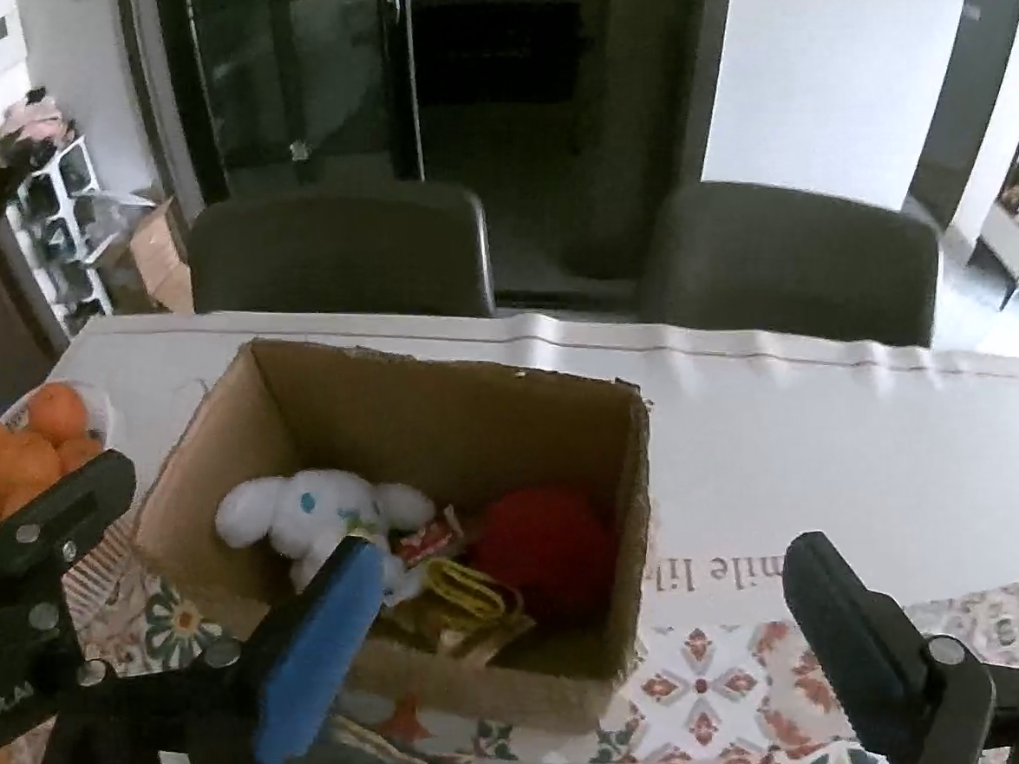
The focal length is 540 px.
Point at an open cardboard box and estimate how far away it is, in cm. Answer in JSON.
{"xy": [434, 418], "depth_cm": 29.6}
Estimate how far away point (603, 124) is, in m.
1.378
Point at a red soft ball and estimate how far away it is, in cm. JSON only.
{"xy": [548, 540], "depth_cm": 29.4}
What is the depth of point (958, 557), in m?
0.357
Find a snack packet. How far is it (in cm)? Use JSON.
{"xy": [425, 540], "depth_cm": 33.4}
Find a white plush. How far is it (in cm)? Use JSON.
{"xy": [304, 500], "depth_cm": 28.1}
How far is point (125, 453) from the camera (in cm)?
38.1
